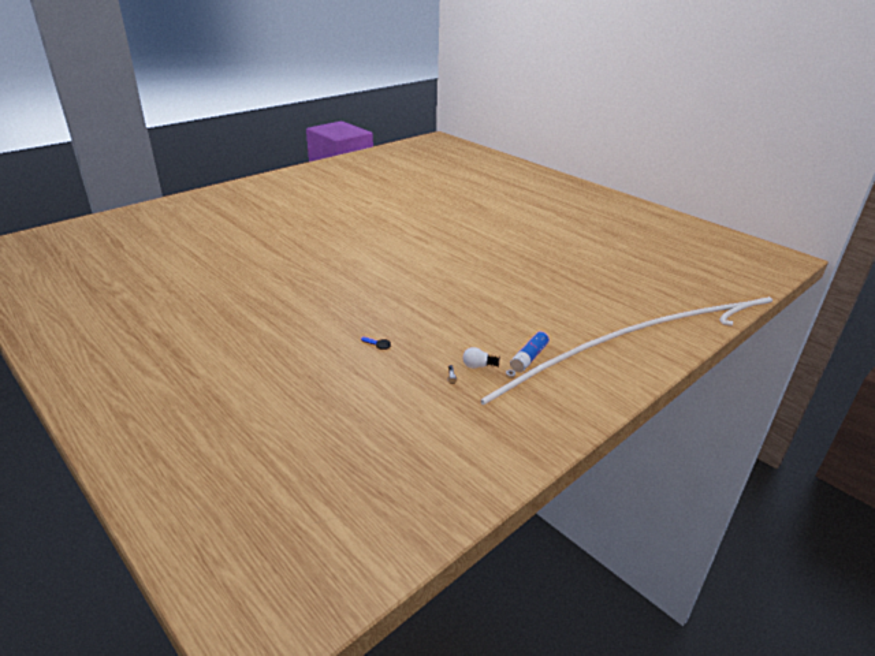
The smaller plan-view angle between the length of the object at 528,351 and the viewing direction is 32 deg.
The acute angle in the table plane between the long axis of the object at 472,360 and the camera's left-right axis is 12 deg.
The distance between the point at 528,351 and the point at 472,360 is 6.5 cm.
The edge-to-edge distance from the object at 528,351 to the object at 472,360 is 1.1 cm.
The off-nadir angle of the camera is 57 deg.
